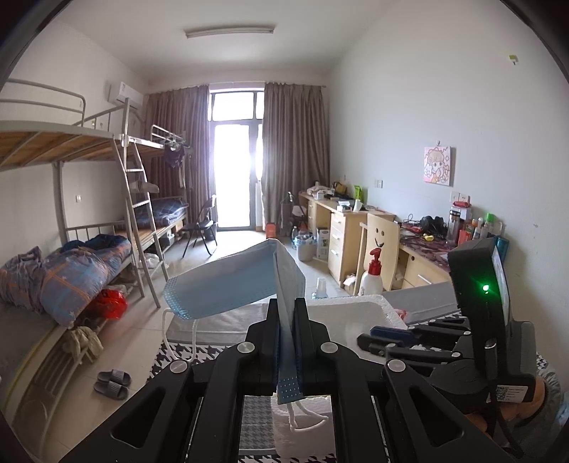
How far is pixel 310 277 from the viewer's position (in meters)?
2.34

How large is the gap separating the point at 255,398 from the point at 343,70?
12.816 feet

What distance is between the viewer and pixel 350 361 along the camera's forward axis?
0.229 ft

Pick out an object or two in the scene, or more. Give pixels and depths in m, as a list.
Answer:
- mask (227, 285): 0.132 m

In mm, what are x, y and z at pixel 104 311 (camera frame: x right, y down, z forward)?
(-1427, 499, 1227)

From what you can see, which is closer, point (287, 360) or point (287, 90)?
point (287, 360)

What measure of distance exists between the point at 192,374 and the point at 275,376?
31 mm

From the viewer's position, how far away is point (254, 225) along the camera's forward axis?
397.7cm

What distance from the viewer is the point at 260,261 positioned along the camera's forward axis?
126 millimetres

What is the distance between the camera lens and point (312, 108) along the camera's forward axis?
3314 millimetres

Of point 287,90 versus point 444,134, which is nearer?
point 444,134

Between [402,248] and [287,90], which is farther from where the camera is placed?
[287,90]

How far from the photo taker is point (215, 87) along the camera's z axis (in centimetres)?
296.3

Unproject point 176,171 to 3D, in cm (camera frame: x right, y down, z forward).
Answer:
(-186.1, -130.3, 323.6)

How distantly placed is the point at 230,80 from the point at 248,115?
78.8 centimetres

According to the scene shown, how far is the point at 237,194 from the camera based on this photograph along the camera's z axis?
376.3 centimetres

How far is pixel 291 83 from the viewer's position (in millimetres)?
3110

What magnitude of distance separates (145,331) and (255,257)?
5.660ft
